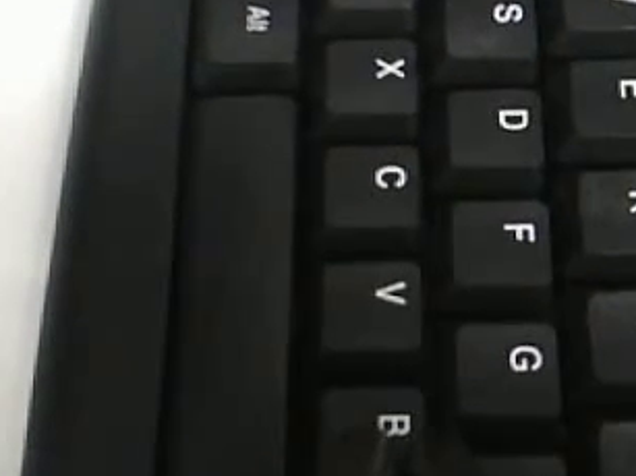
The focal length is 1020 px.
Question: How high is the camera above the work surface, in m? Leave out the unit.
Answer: 0.16

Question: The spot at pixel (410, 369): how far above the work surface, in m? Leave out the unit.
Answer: 0.02

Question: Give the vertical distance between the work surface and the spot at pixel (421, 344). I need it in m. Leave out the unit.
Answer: 0.02

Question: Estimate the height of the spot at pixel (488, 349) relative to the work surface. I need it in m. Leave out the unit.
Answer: 0.02

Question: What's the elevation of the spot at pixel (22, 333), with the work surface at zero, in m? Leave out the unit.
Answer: 0.00

